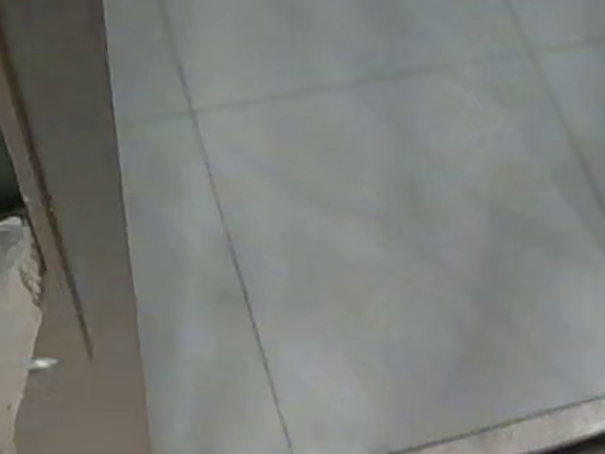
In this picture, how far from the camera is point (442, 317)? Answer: 4.2 ft
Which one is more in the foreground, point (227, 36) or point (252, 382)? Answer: point (252, 382)
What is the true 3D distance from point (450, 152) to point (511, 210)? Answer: 0.4 ft
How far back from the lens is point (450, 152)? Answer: 4.6 ft
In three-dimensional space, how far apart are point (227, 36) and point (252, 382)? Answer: 1.9 ft
